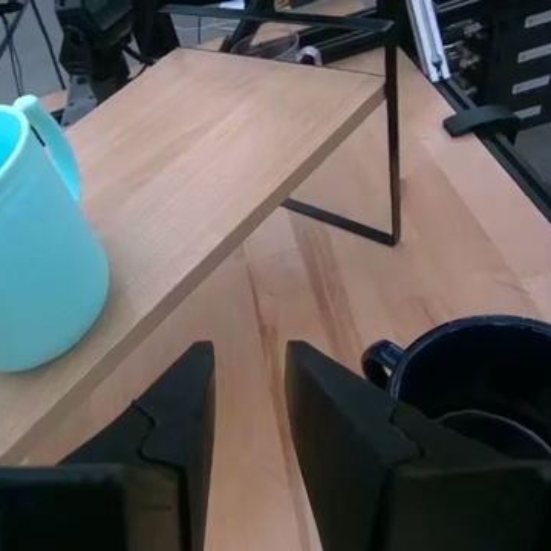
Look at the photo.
**Question:** After rotating the image 180 degrees, does the black cup seen at (x=502, y=366) appear to the left of the thin dark bracket seen at (x=352, y=23)? Format: JSON
**Answer:** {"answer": "yes"}

**Question:** Sweeping across the picture rightward, which of the thin dark bracket seen at (x=352, y=23) or the black cup seen at (x=502, y=366) gets touched first? Format: JSON
**Answer:** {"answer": "the thin dark bracket"}

